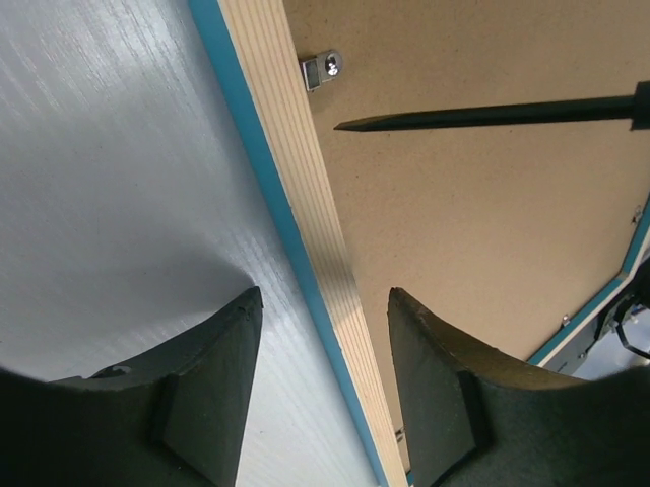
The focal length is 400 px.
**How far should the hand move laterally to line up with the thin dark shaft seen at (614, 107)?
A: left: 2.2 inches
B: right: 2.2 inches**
B

